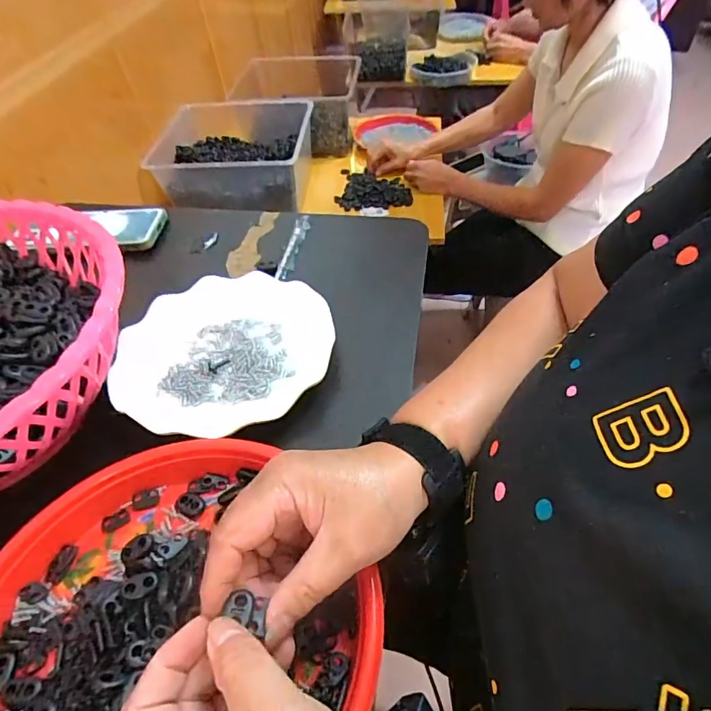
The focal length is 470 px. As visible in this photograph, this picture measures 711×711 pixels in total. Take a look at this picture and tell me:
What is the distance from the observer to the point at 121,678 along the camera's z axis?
0.25 metres

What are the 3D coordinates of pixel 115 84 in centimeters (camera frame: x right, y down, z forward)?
(-43.3, -49.4, 92.3)

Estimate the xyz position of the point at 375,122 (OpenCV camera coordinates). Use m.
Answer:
(0.058, -0.599, 1.236)

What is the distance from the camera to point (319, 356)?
405mm

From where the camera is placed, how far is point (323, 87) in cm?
143.1

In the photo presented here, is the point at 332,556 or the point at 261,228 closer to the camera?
the point at 332,556

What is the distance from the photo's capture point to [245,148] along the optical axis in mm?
1060

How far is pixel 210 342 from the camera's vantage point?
0.45 metres

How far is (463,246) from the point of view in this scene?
103.1 centimetres

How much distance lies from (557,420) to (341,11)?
8.065 feet

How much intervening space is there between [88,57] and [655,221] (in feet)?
3.12

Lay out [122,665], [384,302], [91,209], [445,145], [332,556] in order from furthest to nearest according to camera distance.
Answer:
[445,145] → [91,209] → [384,302] → [122,665] → [332,556]

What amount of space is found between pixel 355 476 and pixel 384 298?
0.31 metres

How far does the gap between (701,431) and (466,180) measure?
3.109 ft

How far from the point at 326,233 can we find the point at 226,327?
18.0 centimetres

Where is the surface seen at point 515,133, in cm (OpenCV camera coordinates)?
(47.7, -65.2, 136.8)

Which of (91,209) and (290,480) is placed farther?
(91,209)

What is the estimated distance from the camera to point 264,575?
0.843ft

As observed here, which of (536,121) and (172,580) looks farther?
(536,121)

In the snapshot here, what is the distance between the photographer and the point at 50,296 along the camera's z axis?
0.41 meters

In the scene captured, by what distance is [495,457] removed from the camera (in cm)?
24.6

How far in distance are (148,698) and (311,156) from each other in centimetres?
114.5

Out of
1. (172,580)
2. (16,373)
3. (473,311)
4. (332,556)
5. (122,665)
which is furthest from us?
(473,311)
